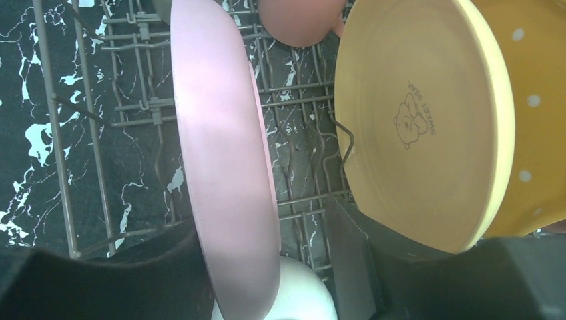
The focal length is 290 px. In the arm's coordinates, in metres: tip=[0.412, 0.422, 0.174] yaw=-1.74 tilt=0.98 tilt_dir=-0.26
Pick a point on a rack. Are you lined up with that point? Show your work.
Rack: pixel (133, 107)
Going straight down, the gripper lands at: (268, 197)
Gap right in the image ~ -0.114 m
Gap up in the image ~ 0.083 m
Image right, in the arm's axes = (cos(yaw), sin(yaw)) = (cos(-1.74), sin(-1.74)) = (-0.168, -0.986)
Image up, in the arm's axes = (-sin(yaw), cos(yaw)) = (0.986, -0.168)
Move = gap right * image right + gap up * image up = -0.114 * (-0.168, -0.986) + 0.083 * (0.986, -0.168) = (0.101, 0.098) m
New position = tip + move = (0.412, 0.422) + (0.101, 0.098) = (0.513, 0.520) m
Distance to move = sqrt(0.101**2 + 0.098**2) = 0.141 m
Lined up (within 0.02 m)? 0.141 >= 0.02, so no
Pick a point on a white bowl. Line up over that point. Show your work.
White bowl: pixel (300, 293)
Going straight down, the gripper lands at: (268, 197)
Gap right in the image ~ 0.035 m
Gap up in the image ~ -0.080 m
Image right, in the arm's axes = (cos(yaw), sin(yaw)) = (cos(-1.74), sin(-1.74)) = (-0.168, -0.986)
Image up, in the arm's axes = (-sin(yaw), cos(yaw)) = (0.986, -0.168)
Move = gap right * image right + gap up * image up = 0.035 * (-0.168, -0.986) + (-0.080) * (0.986, -0.168) = (-0.085, -0.021) m
New position = tip + move = (0.412, 0.422) + (-0.085, -0.021) = (0.327, 0.401) m
Distance to move = sqrt((-0.085)**2 + (-0.021)**2) = 0.088 m
Lined up before the move (within 0.02 m)? 0.088 >= 0.02, so no
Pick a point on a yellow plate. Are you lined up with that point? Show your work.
Yellow plate: pixel (414, 120)
Going straight down, the gripper lands at: (268, 197)
Gap right in the image ~ 0.109 m
Gap up in the image ~ 0.054 m
Image right, in the arm's axes = (cos(yaw), sin(yaw)) = (cos(-1.74), sin(-1.74)) = (-0.168, -0.986)
Image up, in the arm's axes = (-sin(yaw), cos(yaw)) = (0.986, -0.168)
Move = gap right * image right + gap up * image up = 0.109 * (-0.168, -0.986) + 0.054 * (0.986, -0.168) = (0.035, -0.117) m
New position = tip + move = (0.412, 0.422) + (0.035, -0.117) = (0.447, 0.305) m
Distance to move = sqrt(0.035**2 + (-0.117)**2) = 0.122 m
Lined up (within 0.02 m)? 0.122 >= 0.02, so no
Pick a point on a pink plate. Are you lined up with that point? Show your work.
Pink plate: pixel (227, 167)
Going straight down, the gripper lands at: (268, 197)
Gap right in the image ~ -0.018 m
Gap up in the image ~ 0.010 m
Image right, in the arm's axes = (cos(yaw), sin(yaw)) = (cos(-1.74), sin(-1.74)) = (-0.168, -0.986)
Image up, in the arm's axes = (-sin(yaw), cos(yaw)) = (0.986, -0.168)
Move = gap right * image right + gap up * image up = -0.018 * (-0.168, -0.986) + 0.010 * (0.986, -0.168) = (0.013, 0.016) m
New position = tip + move = (0.412, 0.422) + (0.013, 0.016) = (0.425, 0.438) m
Distance to move = sqrt(0.013**2 + 0.016**2) = 0.021 m
Lined up (within 0.02 m)? 0.021 >= 0.02, so no
